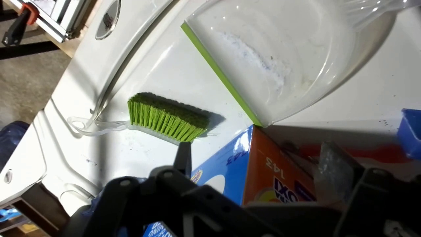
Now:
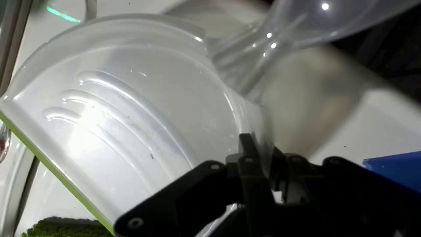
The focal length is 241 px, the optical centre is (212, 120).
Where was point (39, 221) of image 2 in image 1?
[138, 93]
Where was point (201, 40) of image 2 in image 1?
out of view
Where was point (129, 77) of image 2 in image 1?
out of view
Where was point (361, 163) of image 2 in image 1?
[400, 110]
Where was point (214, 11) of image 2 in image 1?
out of view
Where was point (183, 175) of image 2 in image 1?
on the gripper
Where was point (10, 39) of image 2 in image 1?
out of view
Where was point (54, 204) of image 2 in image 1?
[153, 83]
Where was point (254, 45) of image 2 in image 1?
out of view
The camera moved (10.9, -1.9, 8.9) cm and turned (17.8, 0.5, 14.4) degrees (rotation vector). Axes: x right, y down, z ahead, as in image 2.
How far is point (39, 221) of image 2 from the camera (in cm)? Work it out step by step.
In image 1: (138, 93)
Lens distortion: small
Corrected for the turn = (138, 93) rotated by (-17.8, -0.5, -14.4) degrees = (139, 188)
Disparity in x = 139 - 39 = 100 px
Pixels from centre = 139 - 212 = -73 px
Depth = (focal length × move right - pixels from centre × move ahead) / disparity = (241 × 10.9 - (-73) × 8.9) / 100 = (2626.9 - (-649.7)) / 100 = 3276.6 / 100 = 32.8 cm
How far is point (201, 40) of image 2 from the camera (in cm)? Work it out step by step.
In image 1: out of view, so can't triangulate
Depth ≈ 19.2 cm
